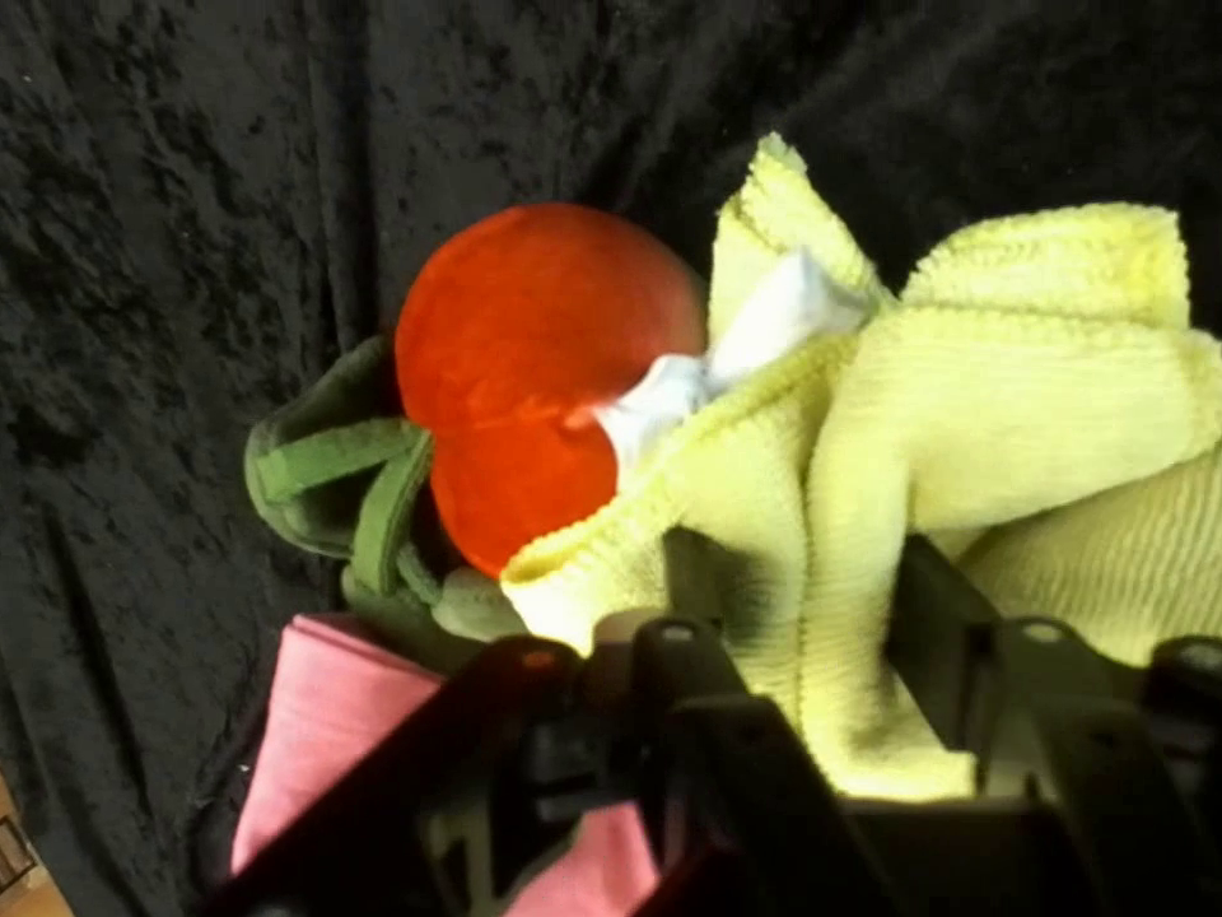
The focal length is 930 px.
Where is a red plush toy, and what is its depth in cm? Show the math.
Location: (541, 339)
Edges: (438, 514), (617, 216)
Span in the image = sqrt((617 - 438)**2 + (514 - 216)**2) = 348 px
Physical span ~ 6.6 cm
Depth = focal length * physical span / span in the image = 930 * 6.6 / 348 = 17.6 cm
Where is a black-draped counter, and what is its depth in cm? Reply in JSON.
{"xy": [63, 319], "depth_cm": 34.0}
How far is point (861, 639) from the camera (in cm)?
14.9
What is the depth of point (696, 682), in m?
0.115
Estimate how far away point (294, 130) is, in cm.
25.1
